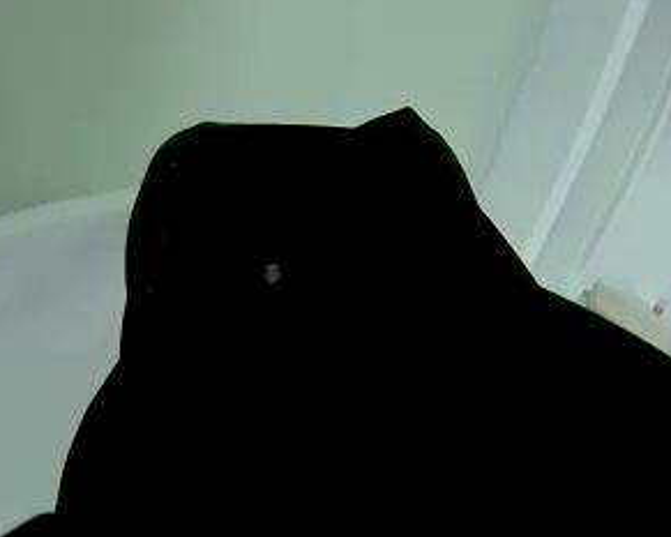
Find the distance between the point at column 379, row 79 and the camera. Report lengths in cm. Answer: roughly 51.6 cm
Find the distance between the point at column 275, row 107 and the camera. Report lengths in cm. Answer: roughly 42.6 cm
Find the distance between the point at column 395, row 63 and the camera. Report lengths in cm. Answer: roughly 52.3 cm
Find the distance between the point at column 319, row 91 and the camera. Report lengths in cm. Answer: roughly 45.9 cm
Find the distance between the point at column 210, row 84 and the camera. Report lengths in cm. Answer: roughly 36.0 cm
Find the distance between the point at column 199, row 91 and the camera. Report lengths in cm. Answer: roughly 35.5 cm
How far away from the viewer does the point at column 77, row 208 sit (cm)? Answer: roughly 19.6 cm
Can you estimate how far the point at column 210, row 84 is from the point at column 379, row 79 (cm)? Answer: roughly 25.7 cm
